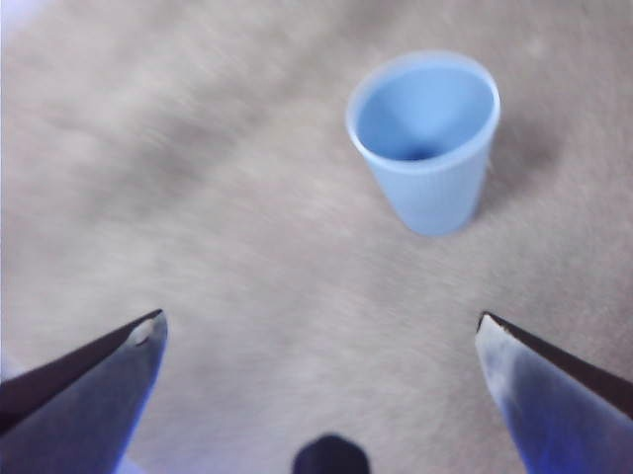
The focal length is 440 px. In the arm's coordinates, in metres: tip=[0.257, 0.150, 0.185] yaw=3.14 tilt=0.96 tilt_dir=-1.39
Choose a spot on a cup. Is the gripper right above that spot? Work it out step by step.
Cup: at (422, 116)
Going straight down, the gripper lands at: (389, 425)
Gap right in the image: about 0.044 m
Gap up in the image: about 0.182 m
Image right, in the arm's axes = (cos(yaw), sin(yaw)) = (cos(3.14), sin(3.14)) = (-1.000, 0.002)
Image up, in the arm's axes = (-sin(yaw), cos(yaw)) = (-0.002, -1.000)
Move = gap right * image right + gap up * image up = 0.044 * (-1.000, 0.002) + 0.182 * (-0.002, -1.000) = (-0.044, -0.182) m
Target = tip + move = (0.257, 0.150) + (-0.044, -0.182) = (0.213, -0.032) m
Distance to move = sqrt((-0.044)^2 + (-0.182)^2) = 0.187 m
Lined up (within 0.02 m)? 0.187 >= 0.02, so no
